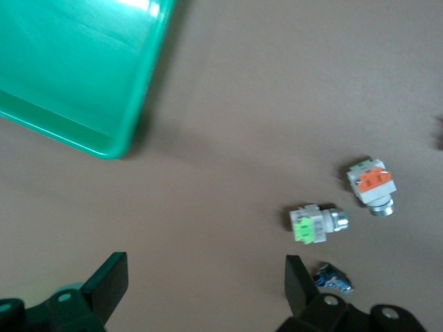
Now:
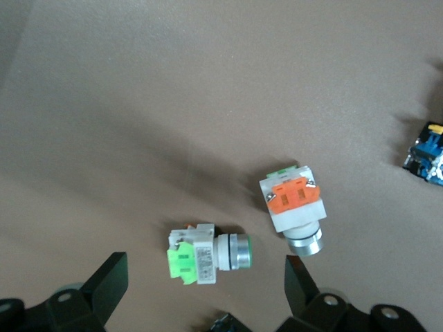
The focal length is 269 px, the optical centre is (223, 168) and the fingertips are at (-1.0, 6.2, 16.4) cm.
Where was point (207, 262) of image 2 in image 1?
[320, 228]
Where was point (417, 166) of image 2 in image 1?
out of view
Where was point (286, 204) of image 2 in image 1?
[369, 185]
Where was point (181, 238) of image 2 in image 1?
[300, 215]
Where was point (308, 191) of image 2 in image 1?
[383, 175]
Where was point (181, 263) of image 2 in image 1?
[302, 231]
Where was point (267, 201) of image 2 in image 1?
[355, 185]
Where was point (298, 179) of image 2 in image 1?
[376, 169]
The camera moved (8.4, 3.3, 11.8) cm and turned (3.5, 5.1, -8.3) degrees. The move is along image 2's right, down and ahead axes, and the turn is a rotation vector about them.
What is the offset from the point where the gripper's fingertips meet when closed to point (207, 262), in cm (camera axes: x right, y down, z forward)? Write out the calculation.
Match in image 1: (320, 228)
Lens distortion: small
Corrected for the turn = (320, 228) rotated by (-3.5, -5.1, 8.3) degrees = (285, 255)
Parallax in x = 285 - 207 = 78 px
Pixels from centre = 285 - 223 = 62 px
Depth = (focal length * move right - pixels from centre * move ahead) / parallax = (269 * 8.4 - 62 * 11.8) / 78 = (2259.6 - 731.6) / 78 = 1528 / 78 = 19.6 cm
Right of the camera = (x - centre x) * depth / focal length = (207 - 223) * 19.6 / 269 = -1.2 cm
Down from the camera = (y - centre y) * depth / focal length = (262 - 168) * 19.6 / 269 = 6.8 cm
From the fingertips = (right, down, depth) - fingertips = (-1.2, 6.8, 19.6) - (-1.0, 6.2, 16.4) = (-0.2, 0.6, 3.2) cm
Would the fingertips close on that exact spot? no
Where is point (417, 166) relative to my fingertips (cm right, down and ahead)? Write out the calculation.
Match in image 1: out of view, so can't triangulate
Depth ≈ 18.9 cm
Right of the camera ≈ 13.8 cm
Down from the camera ≈ -0.2 cm
From the fingertips = (right, down, depth) - fingertips = (13.8, -0.2, 18.9) - (-1.0, 6.2, 16.4) = (14.8, -6.4, 2.5) cm
Would the fingertips close on that exact spot? no
